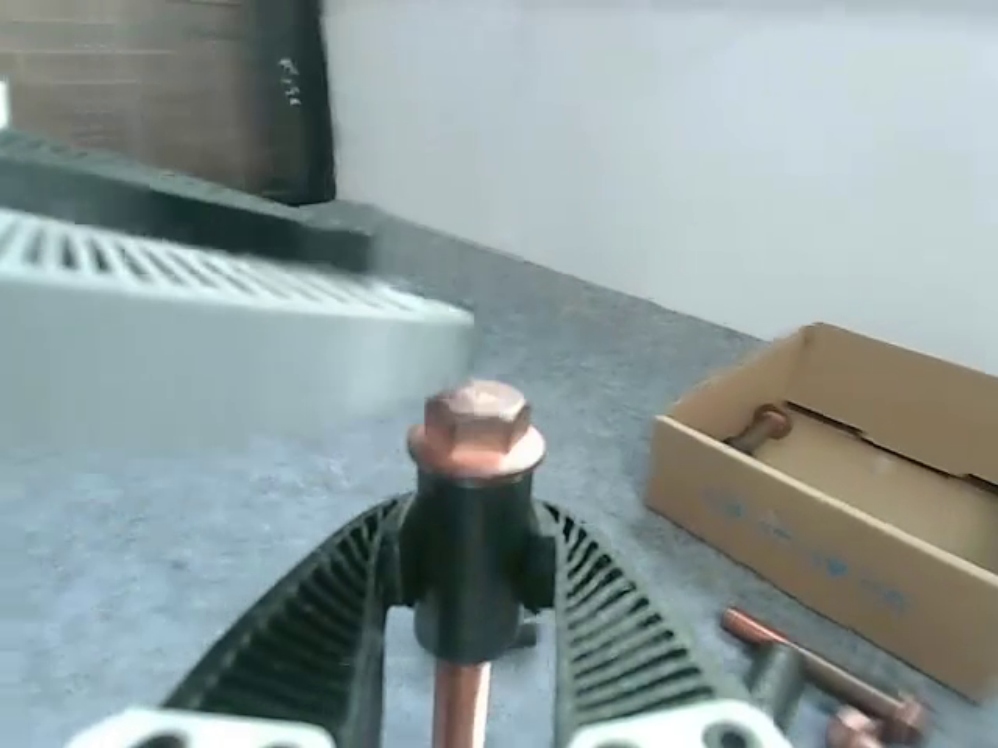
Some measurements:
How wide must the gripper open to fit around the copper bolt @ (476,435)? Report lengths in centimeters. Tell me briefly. The true width of the copper bolt @ (476,435) is 1.9 cm.
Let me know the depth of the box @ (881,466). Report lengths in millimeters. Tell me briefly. The box @ (881,466) is at a depth of 369 mm.
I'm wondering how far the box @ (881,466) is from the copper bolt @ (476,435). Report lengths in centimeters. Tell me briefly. The real-world distance between the copper bolt @ (476,435) and the box @ (881,466) is approximately 33.2 cm.
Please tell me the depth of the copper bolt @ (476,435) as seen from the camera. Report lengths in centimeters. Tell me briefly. The distance between the lens and the copper bolt @ (476,435) is 10.4 cm.
